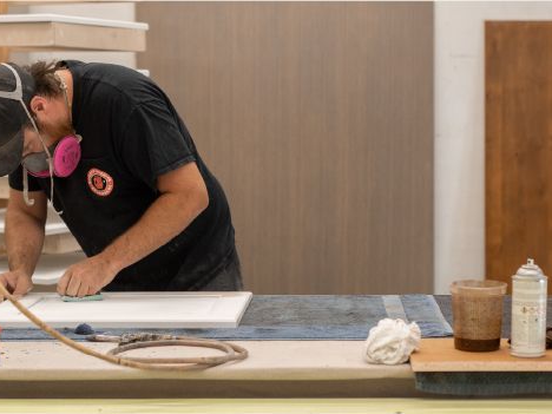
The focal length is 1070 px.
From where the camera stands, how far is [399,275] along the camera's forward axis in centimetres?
503

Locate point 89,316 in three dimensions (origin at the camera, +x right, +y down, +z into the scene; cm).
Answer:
(-42, 25, 239)

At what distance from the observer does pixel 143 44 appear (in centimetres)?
429

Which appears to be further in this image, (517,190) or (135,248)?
(517,190)

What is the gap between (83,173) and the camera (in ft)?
9.20

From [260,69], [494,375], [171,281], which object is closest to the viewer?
[494,375]

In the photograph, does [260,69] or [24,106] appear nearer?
[24,106]

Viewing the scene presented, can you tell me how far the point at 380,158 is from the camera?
4947 millimetres

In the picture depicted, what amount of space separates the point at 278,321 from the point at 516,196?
275 centimetres

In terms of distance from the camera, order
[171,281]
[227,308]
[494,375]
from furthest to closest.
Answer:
1. [171,281]
2. [227,308]
3. [494,375]

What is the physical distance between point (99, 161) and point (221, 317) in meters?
0.65

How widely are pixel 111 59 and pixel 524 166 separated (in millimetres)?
1944

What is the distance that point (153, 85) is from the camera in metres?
2.81

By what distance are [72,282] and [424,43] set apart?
272 cm

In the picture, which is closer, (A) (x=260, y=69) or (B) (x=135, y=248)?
(B) (x=135, y=248)

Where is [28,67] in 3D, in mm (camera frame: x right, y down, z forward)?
(-625, -352, 2685)

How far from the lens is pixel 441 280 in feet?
16.7

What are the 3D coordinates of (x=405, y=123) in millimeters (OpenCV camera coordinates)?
(586, -381, 4918)

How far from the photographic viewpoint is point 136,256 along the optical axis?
270 centimetres

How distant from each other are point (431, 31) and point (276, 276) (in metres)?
1.33

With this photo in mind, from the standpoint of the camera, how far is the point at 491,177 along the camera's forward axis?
194 inches

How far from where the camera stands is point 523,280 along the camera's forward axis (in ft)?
6.35

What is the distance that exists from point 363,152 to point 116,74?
7.67 ft
